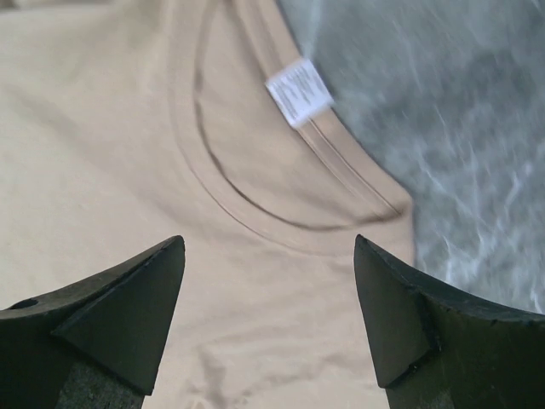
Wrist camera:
> From where this photo was taken, how far away is the little white label at column 298, row 93? Use centimetres. Answer in JSON.
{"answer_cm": 20.7}
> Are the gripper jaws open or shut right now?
open
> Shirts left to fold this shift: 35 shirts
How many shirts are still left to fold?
35 shirts
> please estimate depth for the collar at column 248, row 217
Use centimetres. Answer in JSON.
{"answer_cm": 24.1}
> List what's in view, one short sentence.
A tan garment with a white label on a grey marbled surface, plus two black gripper fingers.
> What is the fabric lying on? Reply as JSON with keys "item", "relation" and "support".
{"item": "tan fabric", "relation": "on", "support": "grey marbled surface"}
